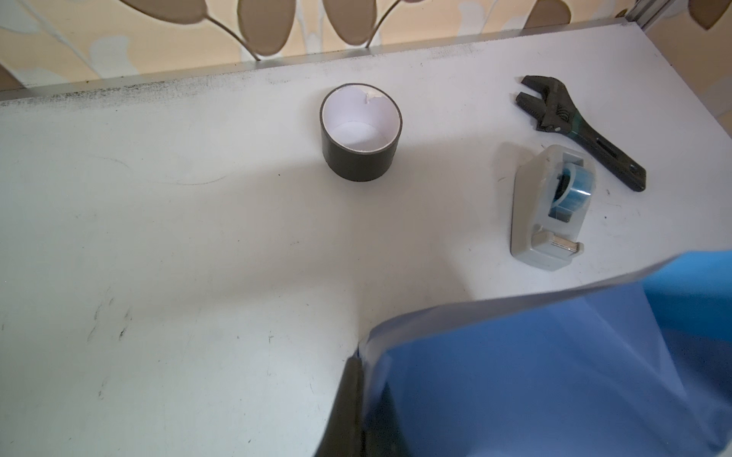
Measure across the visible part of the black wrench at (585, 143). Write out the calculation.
Actual size ≈ 18.4 cm
Edges: (523, 78), (624, 185)
Apparent size = √((624 − 523)² + (185 − 78)²) = 147 px
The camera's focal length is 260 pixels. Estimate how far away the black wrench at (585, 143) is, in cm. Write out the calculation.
Distance = focal length × actual size ÷ apparent size = 260 × 18.4 ÷ 147 = 32.5 cm
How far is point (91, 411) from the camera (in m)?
0.20
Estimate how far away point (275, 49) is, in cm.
35.6
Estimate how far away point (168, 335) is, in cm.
22.7
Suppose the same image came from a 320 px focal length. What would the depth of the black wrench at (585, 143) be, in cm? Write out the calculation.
Distance = focal length × actual size ÷ apparent size = 320 × 18.4 ÷ 147 = 40.1 cm
